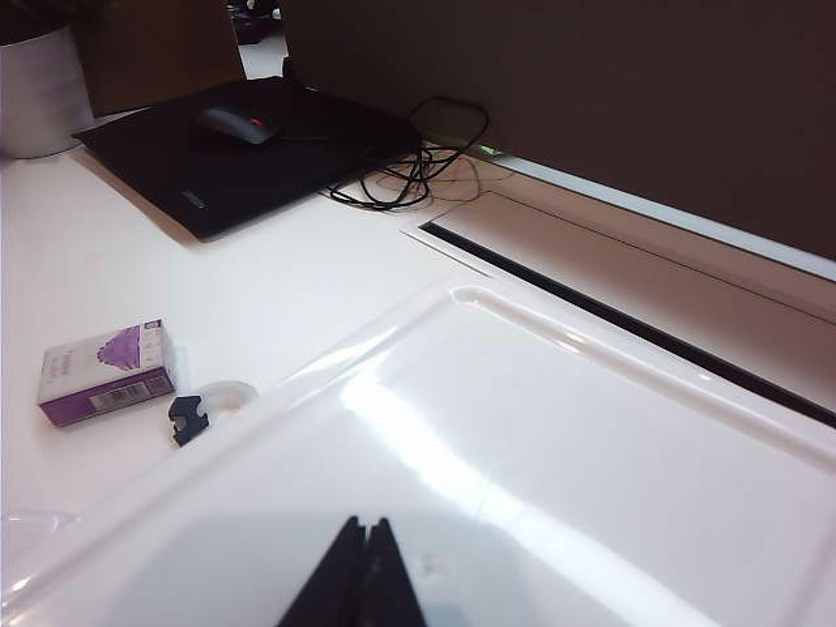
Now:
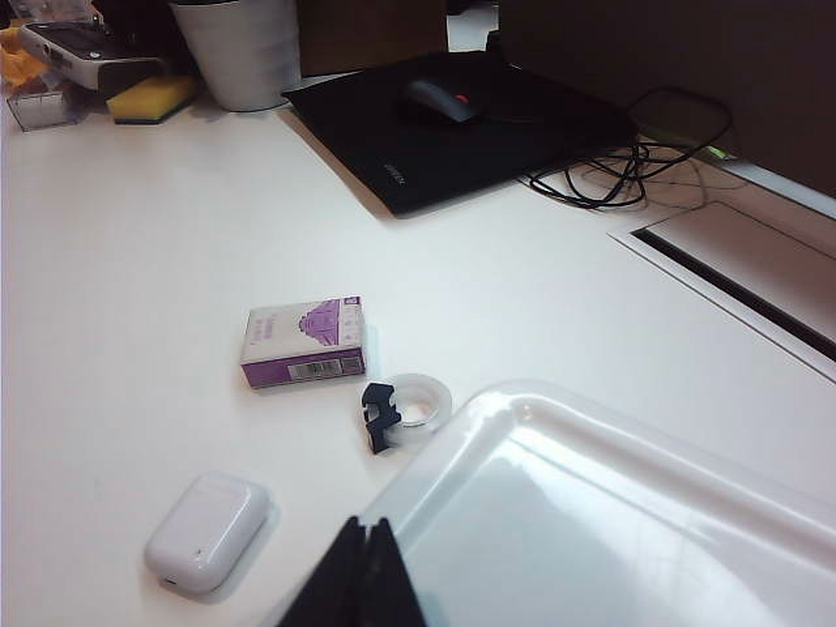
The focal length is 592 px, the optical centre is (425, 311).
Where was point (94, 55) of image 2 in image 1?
out of view
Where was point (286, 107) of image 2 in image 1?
[80, 149]
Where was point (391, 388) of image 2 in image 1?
[198, 398]
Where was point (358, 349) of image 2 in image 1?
[161, 368]
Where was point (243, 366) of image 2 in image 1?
[42, 406]
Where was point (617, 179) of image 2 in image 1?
[405, 182]
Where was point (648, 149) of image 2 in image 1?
[431, 153]
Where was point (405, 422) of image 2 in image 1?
[213, 426]
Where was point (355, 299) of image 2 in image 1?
[156, 323]
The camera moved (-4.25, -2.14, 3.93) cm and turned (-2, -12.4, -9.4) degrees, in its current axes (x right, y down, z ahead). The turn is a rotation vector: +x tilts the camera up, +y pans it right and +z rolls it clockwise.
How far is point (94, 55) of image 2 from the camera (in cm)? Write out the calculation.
In image 1: out of view, so can't triangulate
Depth: about 80.0 cm
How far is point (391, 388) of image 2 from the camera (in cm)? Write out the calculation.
In image 1: (198, 398)
Lens distortion: small
Corrected for the turn = (198, 398) rotated by (2, 12.4, 9.4) degrees = (327, 347)
Parallax in x = 327 - 391 = -64 px
Pixels from centre = 327 - 425 = -98 px
Depth = (focal length * move right - pixels from centre * move ahead) / parallax = (592 * (-4.25) - (-98) * 3.93) / (-64) = (-2516 - (-385.14)) / (-64) = -2130.86 / (-64) = 33.3 cm
